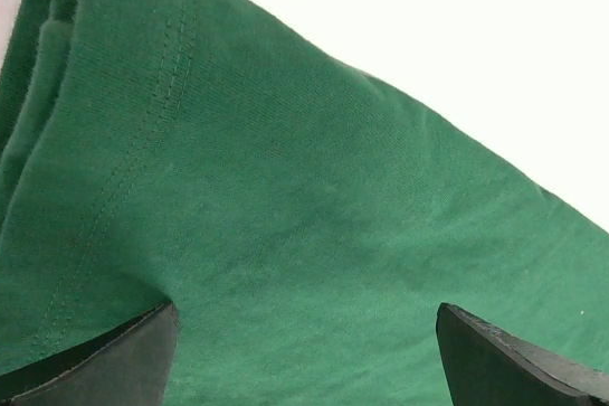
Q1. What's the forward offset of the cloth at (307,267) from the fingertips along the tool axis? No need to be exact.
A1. Something like 22 mm.

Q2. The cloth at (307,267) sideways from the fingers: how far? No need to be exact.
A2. Estimate: 1 mm to the right.

